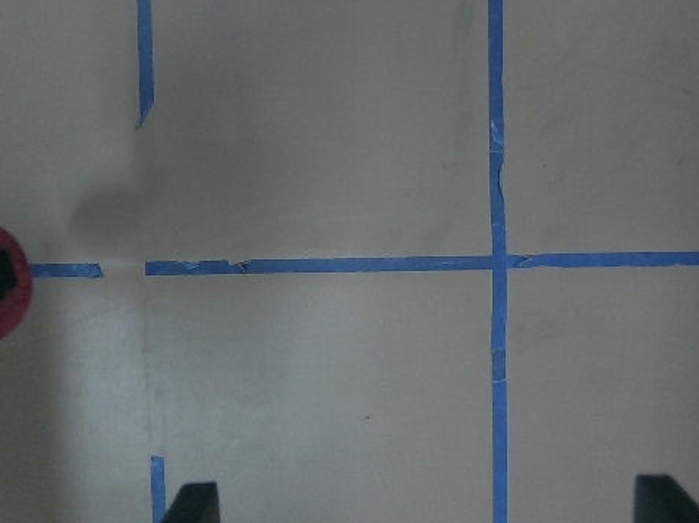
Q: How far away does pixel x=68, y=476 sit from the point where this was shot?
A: 0.505m
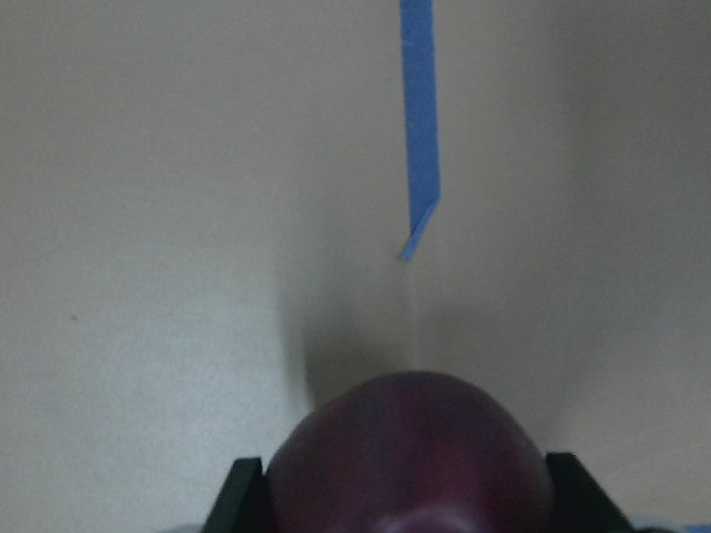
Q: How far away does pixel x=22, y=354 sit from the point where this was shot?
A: 0.183m
